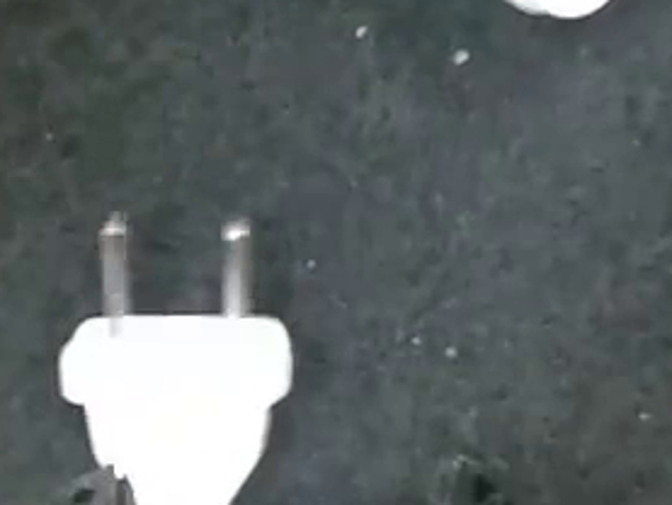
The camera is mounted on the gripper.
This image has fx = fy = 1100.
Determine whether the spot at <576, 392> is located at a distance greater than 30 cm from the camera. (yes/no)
No
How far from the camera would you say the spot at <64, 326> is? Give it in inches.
Roughly 4.9 in
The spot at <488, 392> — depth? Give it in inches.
Roughly 5.2 in
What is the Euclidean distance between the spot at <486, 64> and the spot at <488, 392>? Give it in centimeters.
Roughly 3.8 cm
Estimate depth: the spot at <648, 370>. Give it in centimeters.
Roughly 13.4 cm
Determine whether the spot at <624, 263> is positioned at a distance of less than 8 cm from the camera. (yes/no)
No
